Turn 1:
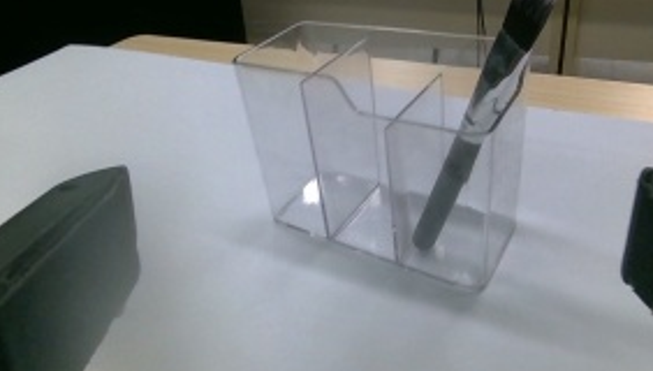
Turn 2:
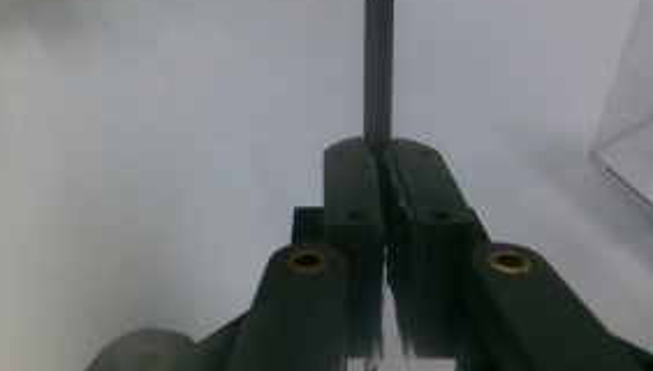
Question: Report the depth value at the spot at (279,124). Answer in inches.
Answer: 10.0

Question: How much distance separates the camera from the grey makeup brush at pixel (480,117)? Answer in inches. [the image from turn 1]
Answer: 7.7

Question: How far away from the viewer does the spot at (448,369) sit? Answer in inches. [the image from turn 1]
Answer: 8.1

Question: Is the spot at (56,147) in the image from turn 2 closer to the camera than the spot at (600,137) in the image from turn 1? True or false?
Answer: true

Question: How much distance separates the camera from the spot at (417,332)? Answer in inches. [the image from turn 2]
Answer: 3.3

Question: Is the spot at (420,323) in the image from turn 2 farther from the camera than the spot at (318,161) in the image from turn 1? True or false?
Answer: false

